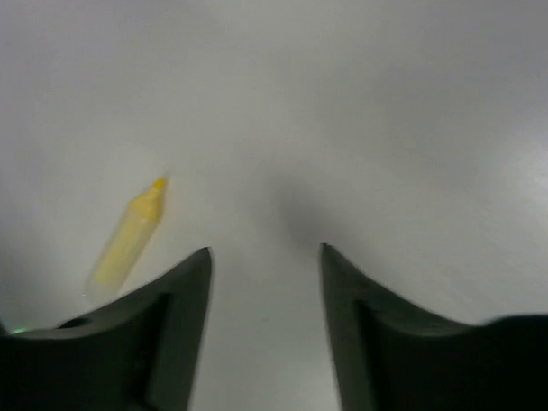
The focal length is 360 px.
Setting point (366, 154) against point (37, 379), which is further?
point (366, 154)

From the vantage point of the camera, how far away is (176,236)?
23.2cm

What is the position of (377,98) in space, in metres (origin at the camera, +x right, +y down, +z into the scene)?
(0.053, -0.054, 0.181)

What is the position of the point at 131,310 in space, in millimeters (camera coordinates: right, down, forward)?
(-33, 25, 83)

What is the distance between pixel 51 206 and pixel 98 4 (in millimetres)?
159

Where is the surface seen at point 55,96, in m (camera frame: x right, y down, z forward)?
(-0.174, -0.086, 0.283)

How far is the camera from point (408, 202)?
0.174 meters

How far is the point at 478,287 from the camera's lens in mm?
161

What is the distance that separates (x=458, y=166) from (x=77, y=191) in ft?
0.851

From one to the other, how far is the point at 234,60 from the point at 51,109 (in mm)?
169

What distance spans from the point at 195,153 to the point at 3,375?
19.4cm

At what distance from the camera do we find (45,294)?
0.286 meters

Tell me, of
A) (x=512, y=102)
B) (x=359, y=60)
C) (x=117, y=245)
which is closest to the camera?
(x=512, y=102)

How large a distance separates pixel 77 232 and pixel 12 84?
5.93 inches

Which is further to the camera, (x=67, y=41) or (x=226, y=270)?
(x=67, y=41)

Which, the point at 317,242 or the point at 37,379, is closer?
the point at 37,379

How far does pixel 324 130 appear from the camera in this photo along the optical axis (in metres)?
0.192

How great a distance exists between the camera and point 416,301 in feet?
0.566

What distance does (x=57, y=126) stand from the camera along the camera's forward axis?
11.10 inches

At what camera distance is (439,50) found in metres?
0.169

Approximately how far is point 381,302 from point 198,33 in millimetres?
207

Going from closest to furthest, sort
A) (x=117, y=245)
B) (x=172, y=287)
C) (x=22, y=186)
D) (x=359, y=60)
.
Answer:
(x=172, y=287) < (x=359, y=60) < (x=117, y=245) < (x=22, y=186)

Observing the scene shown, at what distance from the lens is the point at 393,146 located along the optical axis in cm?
17.7
